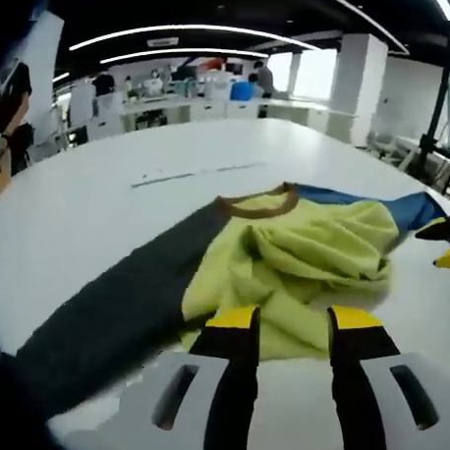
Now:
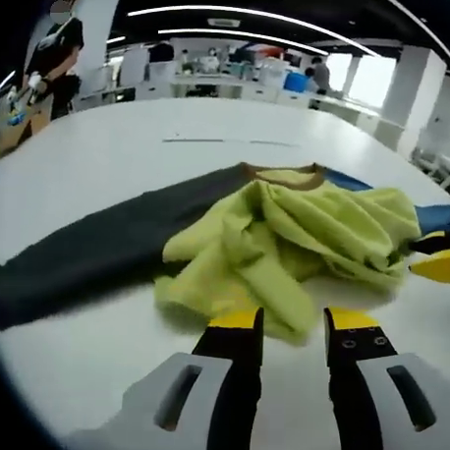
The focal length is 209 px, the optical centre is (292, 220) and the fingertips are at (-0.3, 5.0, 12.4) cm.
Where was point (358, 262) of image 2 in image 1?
[354, 278]
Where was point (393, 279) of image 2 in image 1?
[385, 282]
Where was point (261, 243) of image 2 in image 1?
[269, 282]
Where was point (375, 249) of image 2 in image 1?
[368, 264]
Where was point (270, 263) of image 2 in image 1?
[281, 297]
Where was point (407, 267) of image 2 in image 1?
[393, 266]
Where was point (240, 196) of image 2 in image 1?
[236, 242]
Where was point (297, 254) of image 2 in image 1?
[300, 282]
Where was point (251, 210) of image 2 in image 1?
[248, 253]
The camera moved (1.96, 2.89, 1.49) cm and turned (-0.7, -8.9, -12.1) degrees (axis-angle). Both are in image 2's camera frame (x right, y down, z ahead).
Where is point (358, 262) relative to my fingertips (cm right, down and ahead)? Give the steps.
In image 1: (354, 278)
Lens distortion: small
With the camera's turn undone = (354, 278) rotated by (0.7, 8.9, 12.1) degrees = (376, 294)
Shift in y = 294 - 262 = 32 px
Pixels from centre = 294 - 220 = 74 px
Depth = (focal length * move down - pixels from centre * move ahead) / shift = (209 * 2.89 - 74 * 1.49) / 32 = (604.01 - 110.26) / 32 = 493.75 / 32 = 15.4 cm
Right of the camera: about 5.1 cm
Down from the camera: about 3.3 cm
From the fingertips = (right, down, depth) - fingertips = (5.1, 3.3, 15.4) - (-0.3, 5.0, 12.4) = (5.4, -1.7, 3.0) cm
Is that point where the fingertips would close? no
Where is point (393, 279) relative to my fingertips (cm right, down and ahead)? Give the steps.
In image 1: (385, 282)
Lens distortion: too large to triangulate
Depth by eye: about 16.2 cm
Right of the camera: about 8.8 cm
Down from the camera: about 5.1 cm
From the fingertips = (right, down, depth) - fingertips = (8.8, 5.1, 16.2) - (-0.3, 5.0, 12.4) = (9.1, 0.1, 3.8) cm
Is that point where the fingertips would close? no
